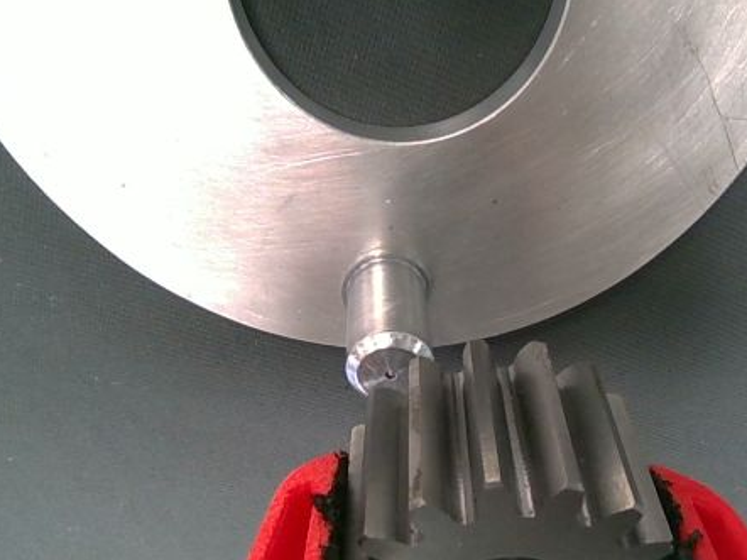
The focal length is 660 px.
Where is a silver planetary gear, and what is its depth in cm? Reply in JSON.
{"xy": [507, 525], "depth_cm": 7.3}
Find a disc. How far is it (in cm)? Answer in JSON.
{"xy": [93, 31], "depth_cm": 9.5}
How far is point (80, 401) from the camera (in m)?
0.14
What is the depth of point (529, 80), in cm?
10.5
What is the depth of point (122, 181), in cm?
10.8
